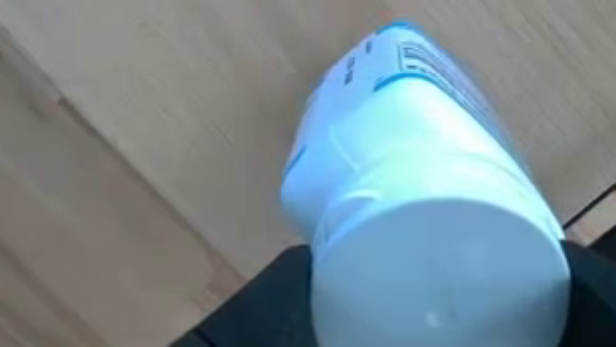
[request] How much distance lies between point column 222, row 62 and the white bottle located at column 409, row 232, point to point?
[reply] 100 mm
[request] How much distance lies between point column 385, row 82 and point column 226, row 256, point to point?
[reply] 86 mm
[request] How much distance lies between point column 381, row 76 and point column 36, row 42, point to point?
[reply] 99 mm
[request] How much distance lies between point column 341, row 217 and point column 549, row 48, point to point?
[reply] 98 mm
